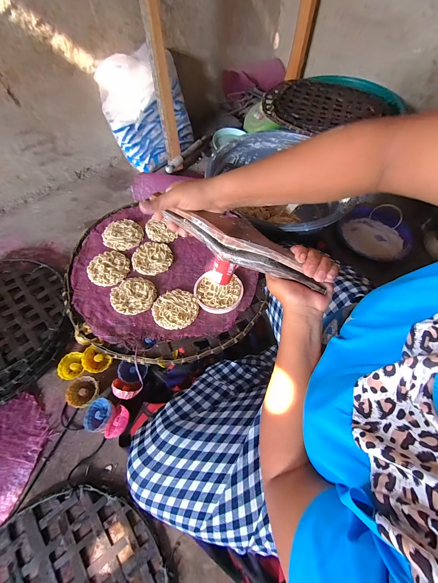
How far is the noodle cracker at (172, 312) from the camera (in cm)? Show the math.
Opposite edges: (151, 308), (199, 308)
Physical span ~ 8.4 cm
Apparent span = 199 - 151 = 48 px
Focal length ~ 240 px
Distance = focal length * physical span / apparent span = 240 * 8.4 / 48 = 42.0 cm
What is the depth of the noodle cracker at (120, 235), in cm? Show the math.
Opposite edges: (101, 235), (144, 235)
Physical span ~ 8.9 cm
Apparent span = 144 - 101 = 43 px
Distance = focal length * physical span / apparent span = 240 * 8.9 / 43 = 49.7 cm
